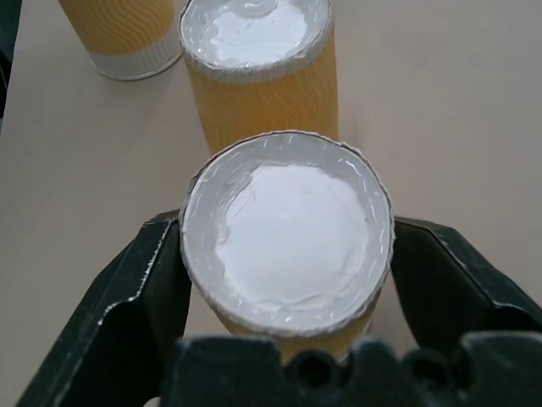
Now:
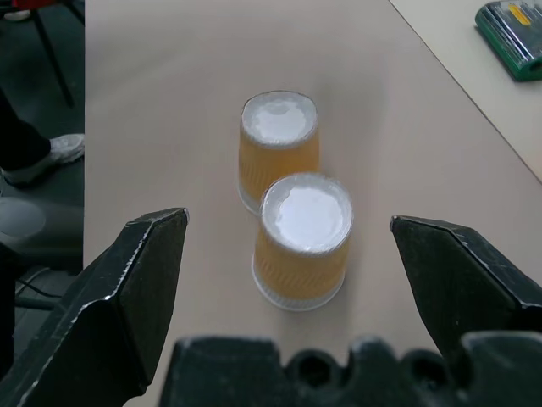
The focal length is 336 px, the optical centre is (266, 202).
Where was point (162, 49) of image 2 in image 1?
out of view
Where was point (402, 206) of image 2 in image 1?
[473, 187]
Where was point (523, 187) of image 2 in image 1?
out of view
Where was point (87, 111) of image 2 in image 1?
[21, 50]
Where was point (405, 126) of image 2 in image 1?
[477, 61]
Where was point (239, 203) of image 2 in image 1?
hidden
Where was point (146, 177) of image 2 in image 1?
[86, 141]
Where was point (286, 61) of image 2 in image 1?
out of view
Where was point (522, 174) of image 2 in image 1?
out of view
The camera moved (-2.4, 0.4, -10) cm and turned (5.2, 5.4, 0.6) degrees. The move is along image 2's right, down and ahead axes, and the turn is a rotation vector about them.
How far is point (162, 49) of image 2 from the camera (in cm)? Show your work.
In image 1: out of view, so can't triangulate
Depth by eye ≈ 39.4 cm
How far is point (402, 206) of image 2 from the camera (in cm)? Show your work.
In image 1: (473, 187)
Lens distortion: small
Corrected for the turn = (473, 187) rotated by (-5.2, -5.4, -0.6) degrees = (432, 216)
Shift in x = 432 - 402 = 30 px
Pixels from centre = 432 - 266 = 166 px
Depth = (focal length · move right - pixels from centre · move ahead) / shift = (336 · (-2.4) - 166 · (-10)) / 30 = (-806.4 - (-1660)) / 30 = 853.6 / 30 = 28.5 cm
